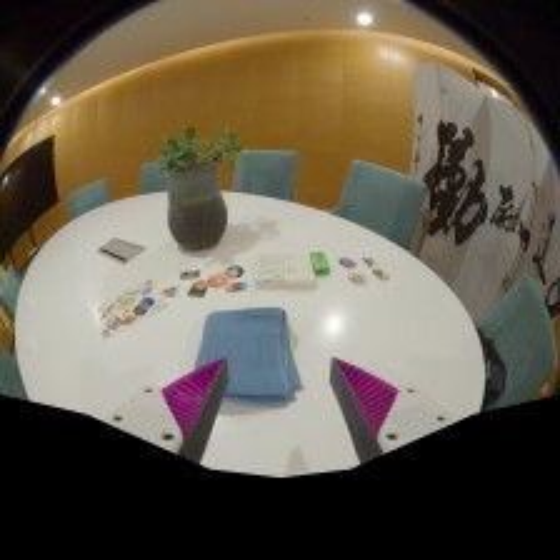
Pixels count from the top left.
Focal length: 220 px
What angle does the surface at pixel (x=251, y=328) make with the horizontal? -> roughly 23 degrees
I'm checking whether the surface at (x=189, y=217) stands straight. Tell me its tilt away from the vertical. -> roughly 12 degrees
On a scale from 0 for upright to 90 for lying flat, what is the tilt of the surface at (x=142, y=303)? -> roughly 89 degrees
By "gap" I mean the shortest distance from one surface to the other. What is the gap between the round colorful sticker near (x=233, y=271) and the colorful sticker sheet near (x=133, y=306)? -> roughly 14.7 centimeters
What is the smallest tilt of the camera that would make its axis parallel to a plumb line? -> roughly 51 degrees
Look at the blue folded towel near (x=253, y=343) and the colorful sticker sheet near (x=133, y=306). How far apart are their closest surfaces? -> roughly 16.7 centimeters
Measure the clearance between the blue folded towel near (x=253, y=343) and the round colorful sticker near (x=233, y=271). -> roughly 18.6 centimeters
